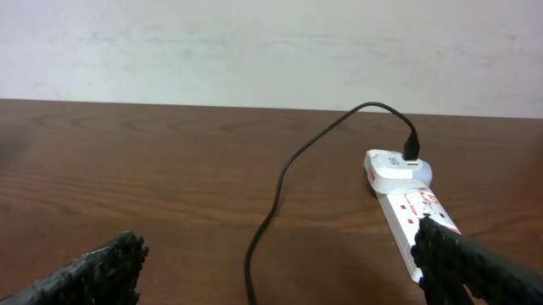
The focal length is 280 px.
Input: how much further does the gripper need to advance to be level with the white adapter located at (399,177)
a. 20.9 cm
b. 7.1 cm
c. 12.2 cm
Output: a. 20.9 cm
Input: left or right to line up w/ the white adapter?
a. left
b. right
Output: b. right
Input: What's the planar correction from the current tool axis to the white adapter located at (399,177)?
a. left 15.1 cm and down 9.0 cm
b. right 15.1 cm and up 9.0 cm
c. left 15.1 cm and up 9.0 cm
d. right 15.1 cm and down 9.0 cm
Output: d. right 15.1 cm and down 9.0 cm
